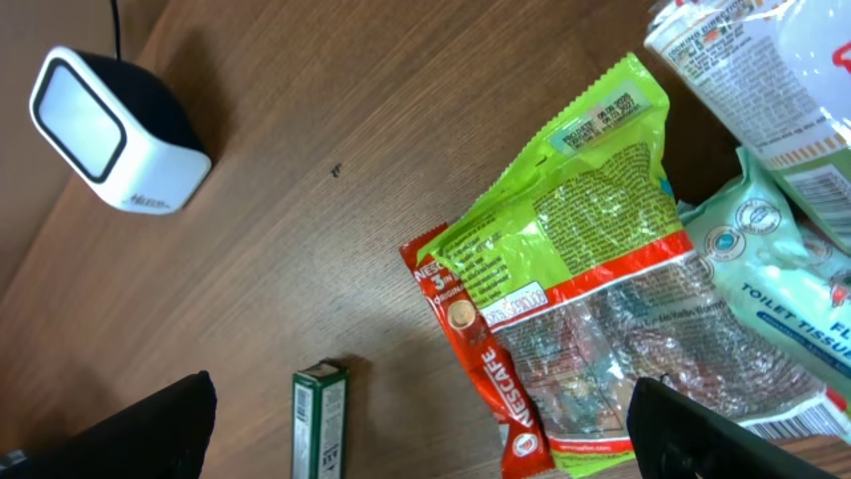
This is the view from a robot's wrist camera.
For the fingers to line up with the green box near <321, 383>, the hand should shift 7.0 cm to the left.
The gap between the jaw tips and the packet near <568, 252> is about 12.1 cm.
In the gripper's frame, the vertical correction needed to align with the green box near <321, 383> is 14.2 cm down.
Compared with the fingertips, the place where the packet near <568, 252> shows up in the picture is higher.
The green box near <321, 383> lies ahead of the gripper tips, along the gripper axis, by 15.5 cm.
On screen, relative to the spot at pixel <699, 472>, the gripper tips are higher.
